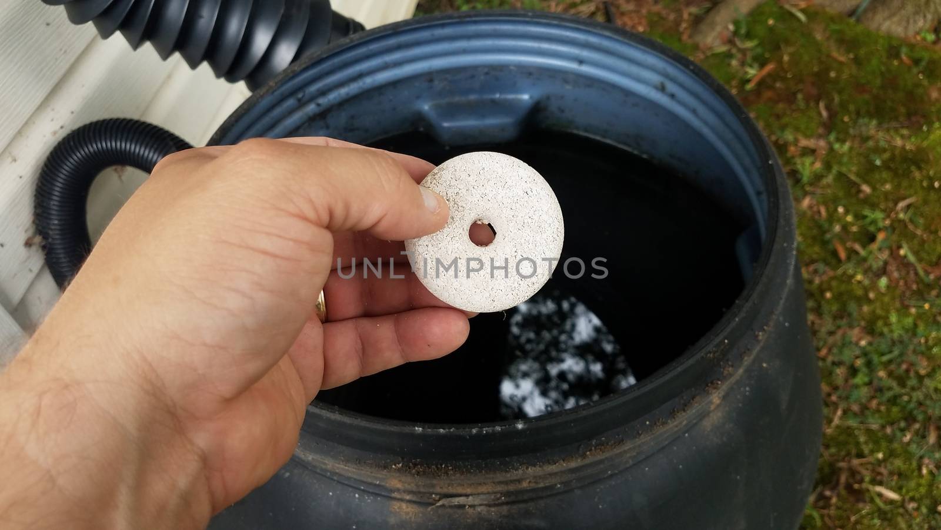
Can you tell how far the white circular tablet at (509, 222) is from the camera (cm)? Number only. 29.1
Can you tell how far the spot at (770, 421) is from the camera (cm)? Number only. 31.0
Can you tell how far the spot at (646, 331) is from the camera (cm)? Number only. 41.3
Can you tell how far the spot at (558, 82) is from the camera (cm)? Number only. 40.4
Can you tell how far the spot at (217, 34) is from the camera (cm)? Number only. 36.8
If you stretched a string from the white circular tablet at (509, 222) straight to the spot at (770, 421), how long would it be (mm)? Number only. 132
